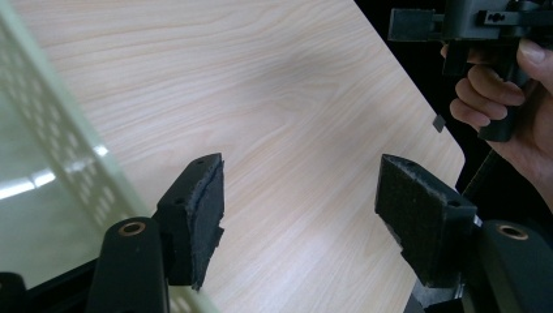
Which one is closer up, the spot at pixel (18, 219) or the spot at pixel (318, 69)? The nearer one is the spot at pixel (18, 219).
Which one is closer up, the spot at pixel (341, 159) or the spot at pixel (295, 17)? The nearer one is the spot at pixel (341, 159).
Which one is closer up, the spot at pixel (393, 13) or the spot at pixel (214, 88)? The nearer one is the spot at pixel (393, 13).
